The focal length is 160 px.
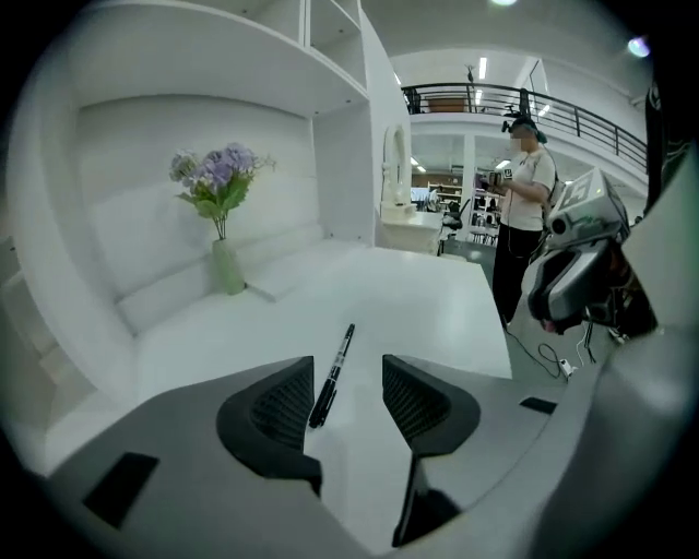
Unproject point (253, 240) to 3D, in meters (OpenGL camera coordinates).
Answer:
(-0.289, 0.112, -0.452)

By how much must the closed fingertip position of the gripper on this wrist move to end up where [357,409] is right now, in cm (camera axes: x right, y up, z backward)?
(0.0, -7.9, -2.9)

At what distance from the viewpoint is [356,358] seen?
0.196 metres

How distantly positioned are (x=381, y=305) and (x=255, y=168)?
35.1 centimetres

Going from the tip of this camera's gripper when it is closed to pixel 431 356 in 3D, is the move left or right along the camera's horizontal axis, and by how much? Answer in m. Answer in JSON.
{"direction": "right", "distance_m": 0.098}

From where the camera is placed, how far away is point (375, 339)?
223 millimetres

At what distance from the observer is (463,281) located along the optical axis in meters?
0.355

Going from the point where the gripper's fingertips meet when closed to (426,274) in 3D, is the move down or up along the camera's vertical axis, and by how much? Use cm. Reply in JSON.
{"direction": "up", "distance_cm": 6.2}

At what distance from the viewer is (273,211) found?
489mm

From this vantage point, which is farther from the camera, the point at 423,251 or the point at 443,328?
the point at 423,251

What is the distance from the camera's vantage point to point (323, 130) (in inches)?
19.83

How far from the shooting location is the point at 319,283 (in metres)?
0.376

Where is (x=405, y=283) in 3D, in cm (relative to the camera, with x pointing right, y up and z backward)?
(12.5, -1.2, -35.8)

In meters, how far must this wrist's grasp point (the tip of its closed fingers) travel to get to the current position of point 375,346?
0.112

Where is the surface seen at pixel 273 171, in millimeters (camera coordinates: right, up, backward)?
(-246, 343, -452)

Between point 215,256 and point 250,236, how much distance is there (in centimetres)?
16.1

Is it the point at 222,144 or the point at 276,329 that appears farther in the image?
the point at 222,144

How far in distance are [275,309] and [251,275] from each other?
0.183 meters

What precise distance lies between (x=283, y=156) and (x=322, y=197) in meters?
0.221

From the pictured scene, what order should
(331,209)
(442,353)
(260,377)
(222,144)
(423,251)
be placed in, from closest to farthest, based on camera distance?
1. (260,377)
2. (442,353)
3. (222,144)
4. (331,209)
5. (423,251)

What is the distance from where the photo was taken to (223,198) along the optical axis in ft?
0.753

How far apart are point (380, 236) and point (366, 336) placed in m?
1.045

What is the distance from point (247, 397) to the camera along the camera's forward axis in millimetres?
49

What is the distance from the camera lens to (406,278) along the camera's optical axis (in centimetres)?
37.7

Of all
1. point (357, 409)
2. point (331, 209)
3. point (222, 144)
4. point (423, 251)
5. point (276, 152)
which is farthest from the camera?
point (423, 251)

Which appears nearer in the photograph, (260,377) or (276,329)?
(260,377)

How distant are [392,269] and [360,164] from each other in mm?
388
